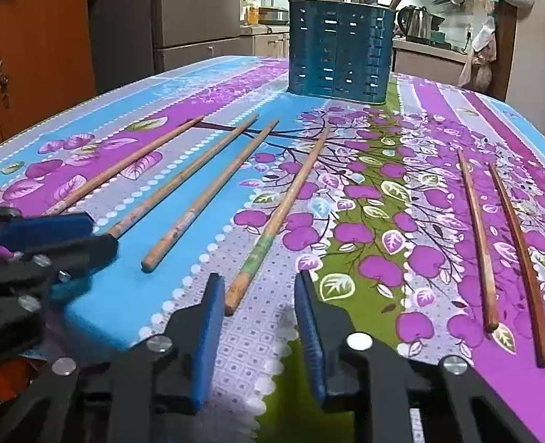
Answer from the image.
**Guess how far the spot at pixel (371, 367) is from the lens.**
6.8 centimeters.

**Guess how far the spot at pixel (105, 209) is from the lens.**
19.7 centimeters.

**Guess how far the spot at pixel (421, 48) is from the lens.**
140.6 centimeters.

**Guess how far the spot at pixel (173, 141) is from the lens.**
29.1 centimeters.

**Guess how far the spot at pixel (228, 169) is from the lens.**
23.6 centimeters.

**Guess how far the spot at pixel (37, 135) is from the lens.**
32.7 centimeters.

